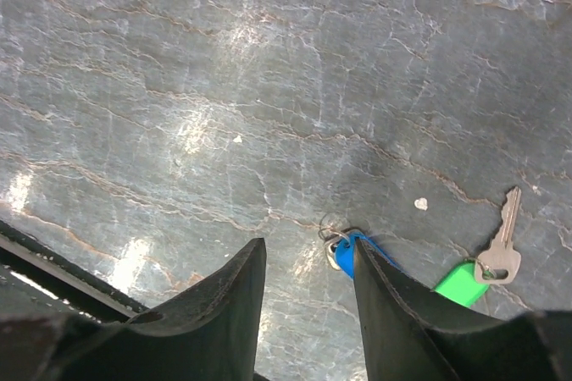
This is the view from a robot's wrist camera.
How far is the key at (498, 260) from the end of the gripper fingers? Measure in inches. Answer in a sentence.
It measures 4 inches.
